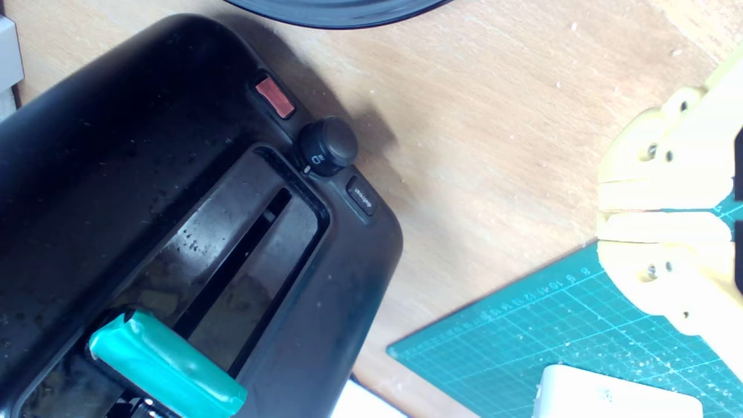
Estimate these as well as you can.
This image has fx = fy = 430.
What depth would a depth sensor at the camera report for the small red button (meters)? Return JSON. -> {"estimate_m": 0.279}
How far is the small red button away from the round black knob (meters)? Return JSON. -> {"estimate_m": 0.047}
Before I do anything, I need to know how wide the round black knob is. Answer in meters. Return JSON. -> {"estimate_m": 0.038}
